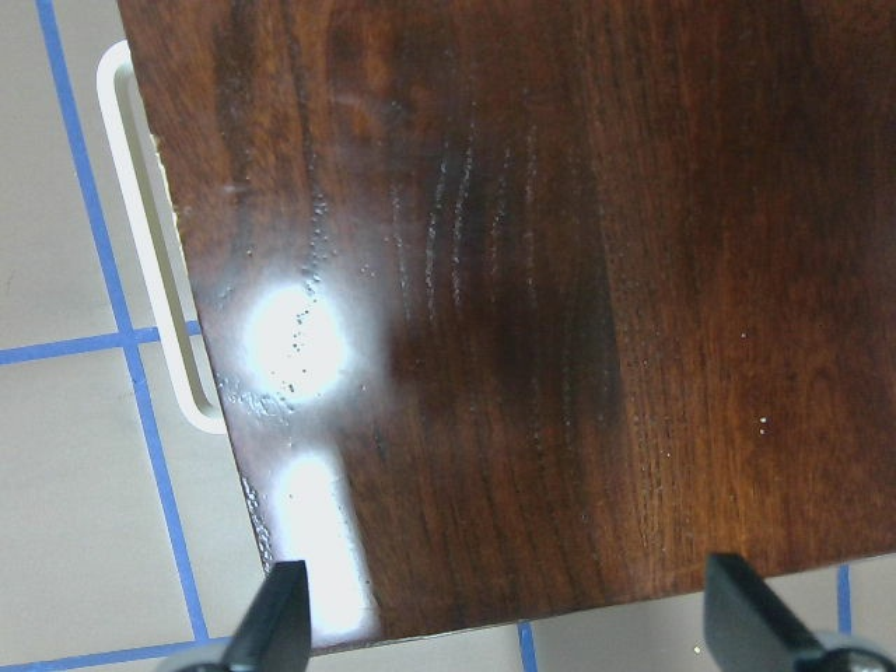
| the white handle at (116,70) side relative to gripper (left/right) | left |
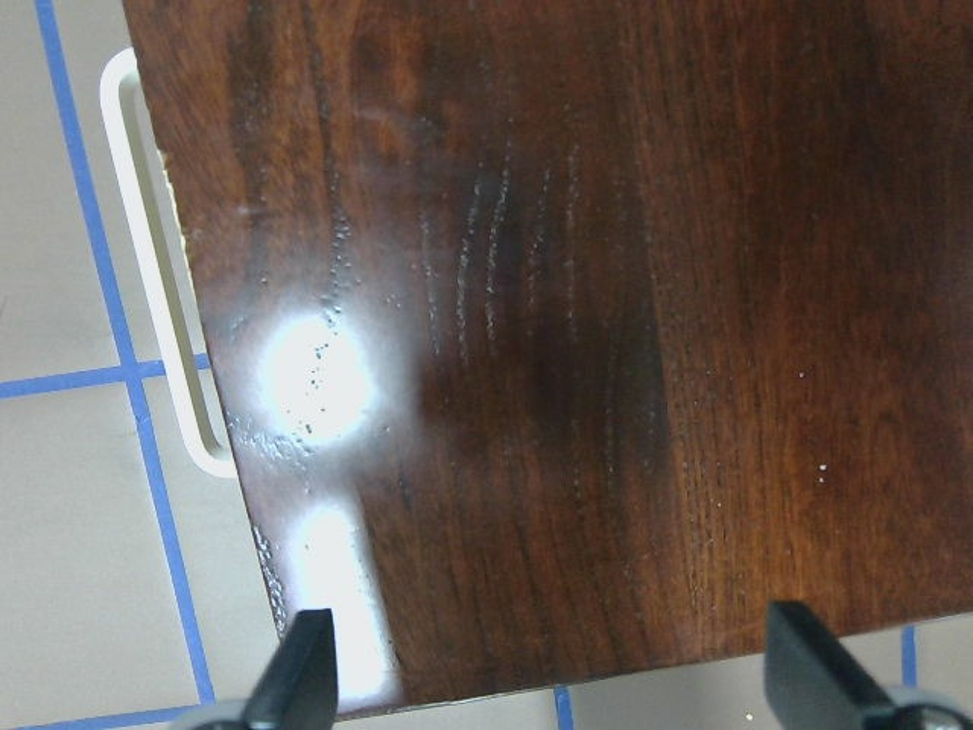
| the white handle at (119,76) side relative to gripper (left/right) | left |
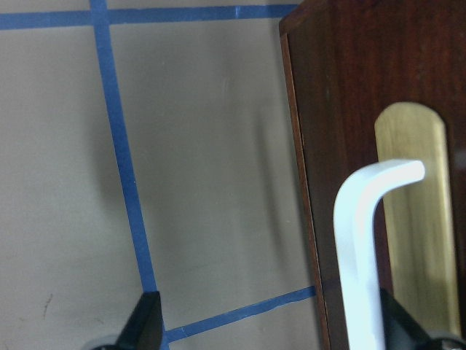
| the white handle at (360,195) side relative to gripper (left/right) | right |
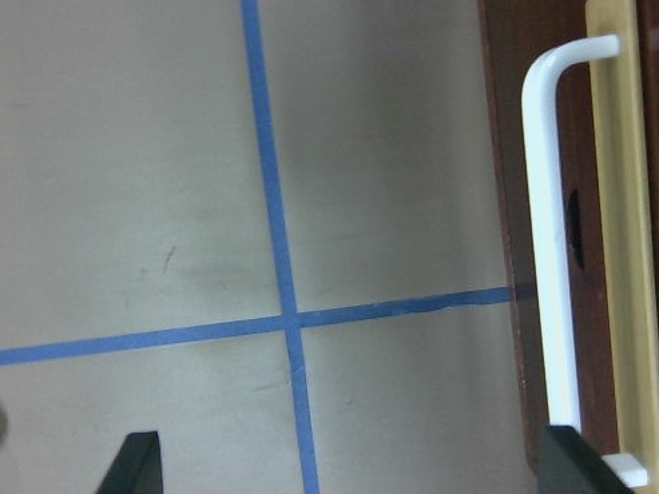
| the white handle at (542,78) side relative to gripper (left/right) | right |
